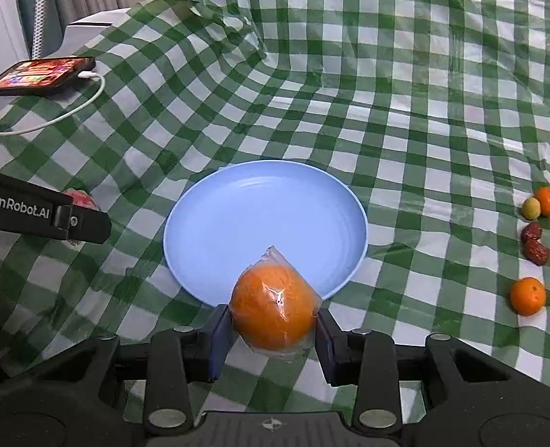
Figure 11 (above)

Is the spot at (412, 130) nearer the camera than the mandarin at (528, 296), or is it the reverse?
The mandarin at (528, 296)
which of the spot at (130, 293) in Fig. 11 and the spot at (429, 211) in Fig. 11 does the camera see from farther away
The spot at (429, 211) in Fig. 11
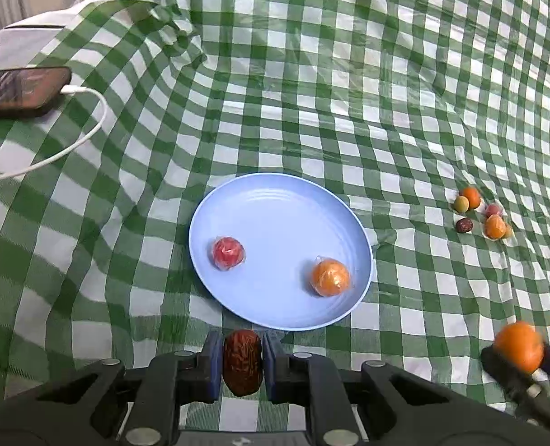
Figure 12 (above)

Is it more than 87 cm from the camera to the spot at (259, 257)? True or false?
False
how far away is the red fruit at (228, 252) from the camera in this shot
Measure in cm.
Approx. 32.2 cm
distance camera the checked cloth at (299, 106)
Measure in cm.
Approx. 55.2 cm
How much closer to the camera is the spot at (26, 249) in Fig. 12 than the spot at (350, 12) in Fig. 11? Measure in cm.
33.8 cm
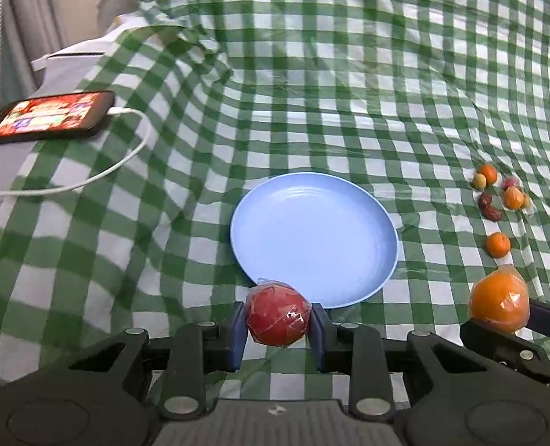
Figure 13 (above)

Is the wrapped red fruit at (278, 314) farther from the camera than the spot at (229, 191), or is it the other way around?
The spot at (229, 191)
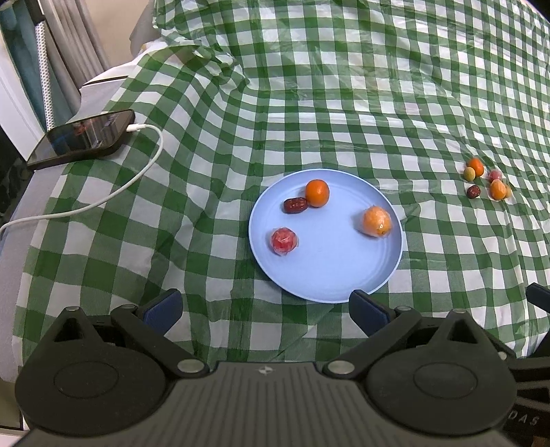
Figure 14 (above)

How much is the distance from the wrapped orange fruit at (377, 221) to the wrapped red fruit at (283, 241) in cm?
Approx. 12.0 cm
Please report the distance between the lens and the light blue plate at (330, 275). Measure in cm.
Approx. 29.7 cm
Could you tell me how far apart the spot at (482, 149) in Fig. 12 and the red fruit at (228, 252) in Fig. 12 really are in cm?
Approx. 57.6 cm
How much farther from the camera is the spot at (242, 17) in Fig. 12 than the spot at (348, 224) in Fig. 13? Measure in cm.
9.4 cm
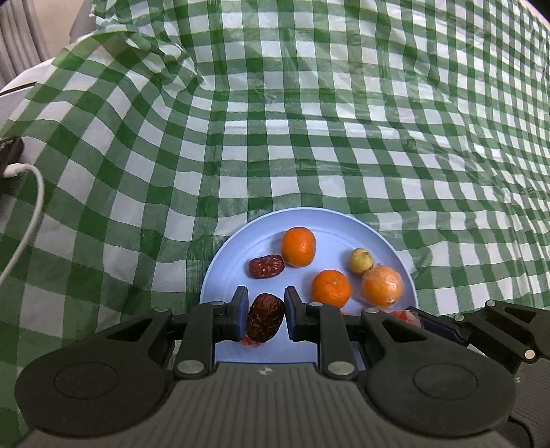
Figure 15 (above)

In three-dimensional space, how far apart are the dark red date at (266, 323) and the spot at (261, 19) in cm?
Approx. 44.0 cm
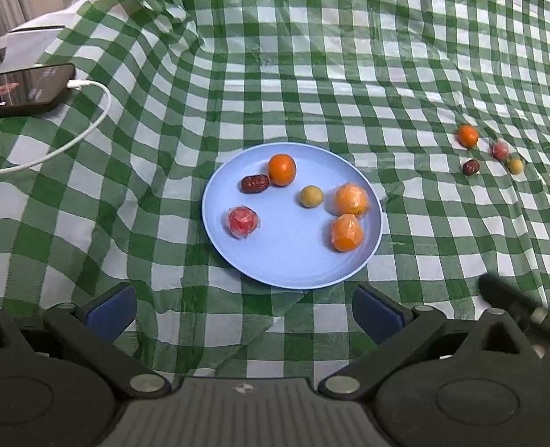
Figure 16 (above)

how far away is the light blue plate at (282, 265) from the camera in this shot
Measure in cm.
Approx. 33.6 cm
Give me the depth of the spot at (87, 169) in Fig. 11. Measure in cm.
Approx. 32.9 cm
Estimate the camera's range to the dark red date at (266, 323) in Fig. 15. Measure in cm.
Approx. 12.4 cm
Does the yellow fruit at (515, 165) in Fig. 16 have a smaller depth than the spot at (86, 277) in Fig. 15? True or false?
False
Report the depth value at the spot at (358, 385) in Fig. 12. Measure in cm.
Approx. 8.8 cm
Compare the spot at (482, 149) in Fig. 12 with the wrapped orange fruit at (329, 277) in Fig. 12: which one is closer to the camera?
The wrapped orange fruit at (329, 277) in Fig. 12
